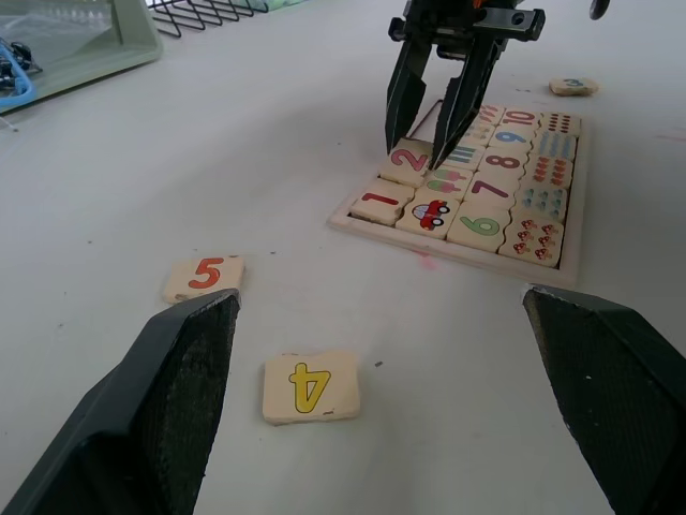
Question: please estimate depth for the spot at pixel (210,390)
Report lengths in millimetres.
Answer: 80 millimetres

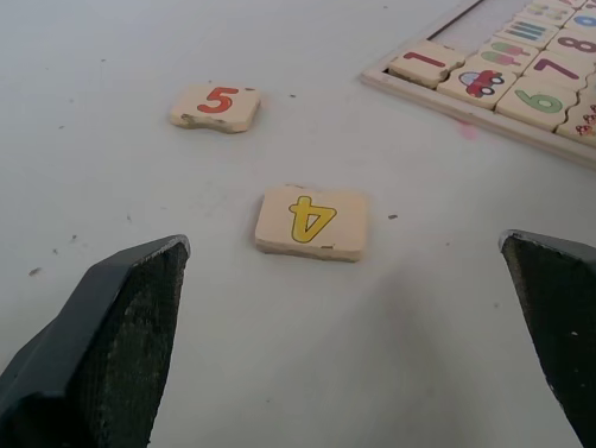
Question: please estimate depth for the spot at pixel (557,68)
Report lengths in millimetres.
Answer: 226 millimetres

